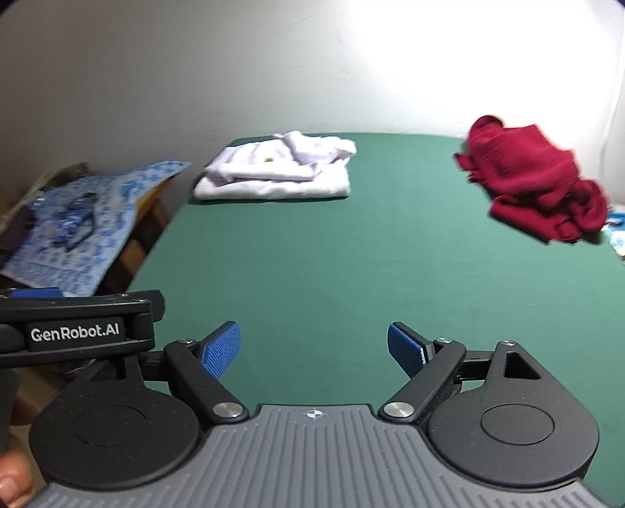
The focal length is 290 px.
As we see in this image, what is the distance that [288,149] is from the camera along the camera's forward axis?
49.9 centimetres

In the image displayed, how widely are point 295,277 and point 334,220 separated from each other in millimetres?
116

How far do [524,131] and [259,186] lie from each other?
1.649 feet

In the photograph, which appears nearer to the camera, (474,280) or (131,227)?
(474,280)

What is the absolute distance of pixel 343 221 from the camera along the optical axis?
1.361ft

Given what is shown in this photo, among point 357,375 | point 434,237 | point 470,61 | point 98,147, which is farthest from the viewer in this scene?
point 98,147

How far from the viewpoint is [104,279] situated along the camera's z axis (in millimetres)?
494

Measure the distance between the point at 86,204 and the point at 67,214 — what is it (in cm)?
6.1

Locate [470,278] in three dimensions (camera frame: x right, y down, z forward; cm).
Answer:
(19.0, 3.1, 32.0)

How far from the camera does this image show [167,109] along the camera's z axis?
2.094 feet

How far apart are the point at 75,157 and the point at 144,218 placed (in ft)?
1.711

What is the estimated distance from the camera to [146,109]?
63.5 centimetres

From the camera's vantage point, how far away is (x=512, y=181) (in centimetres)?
39.0

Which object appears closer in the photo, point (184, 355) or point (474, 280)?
point (184, 355)

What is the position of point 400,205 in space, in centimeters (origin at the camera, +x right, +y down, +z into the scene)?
(13.2, -7.2, 43.1)

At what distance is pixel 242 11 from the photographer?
0.459 meters

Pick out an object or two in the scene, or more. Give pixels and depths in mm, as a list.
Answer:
- green table (332, 266): 355 mm
- crumpled red garment (534, 176): 358 mm
- folded white garment (277, 169): 459 mm

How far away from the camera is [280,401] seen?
24.2 centimetres
